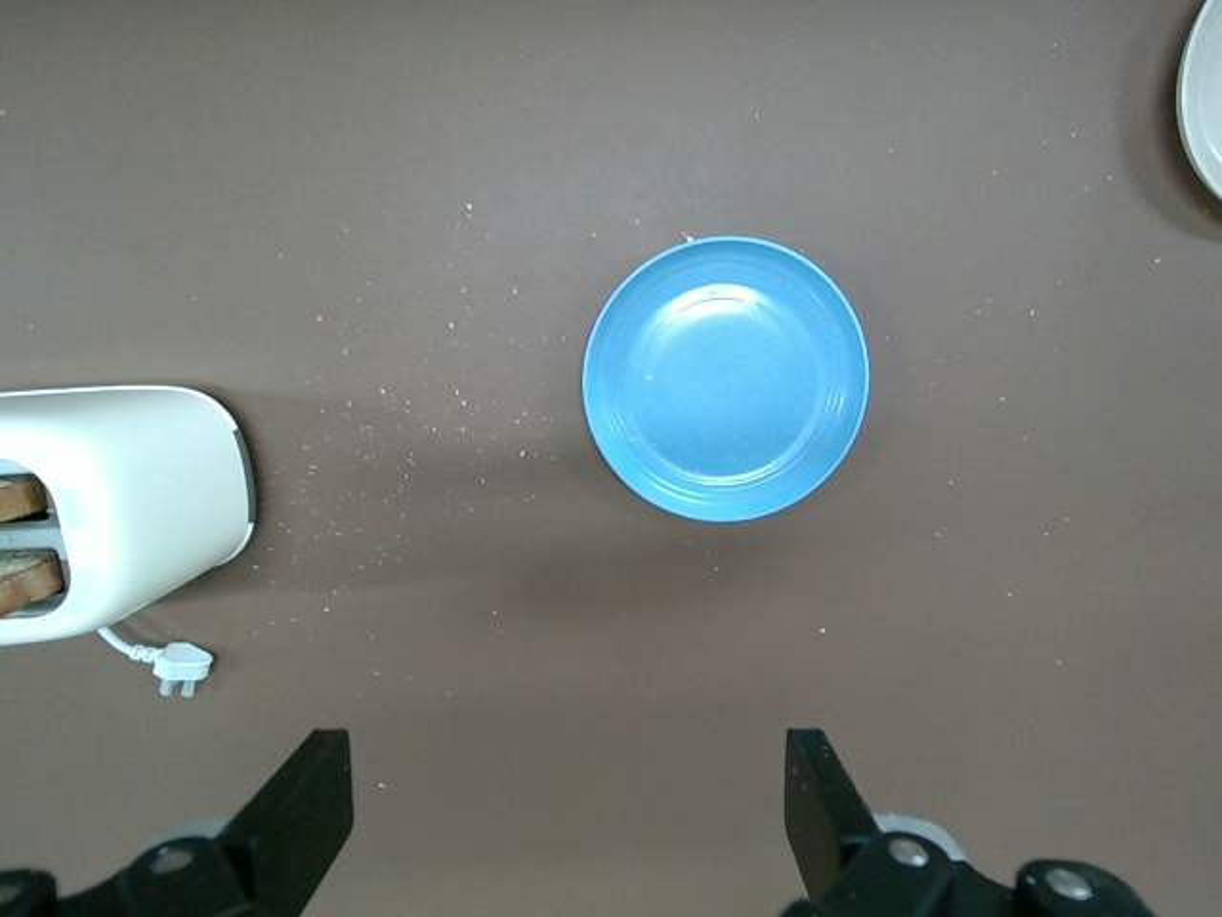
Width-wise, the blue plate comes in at 20cm.
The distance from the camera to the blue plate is 53cm.
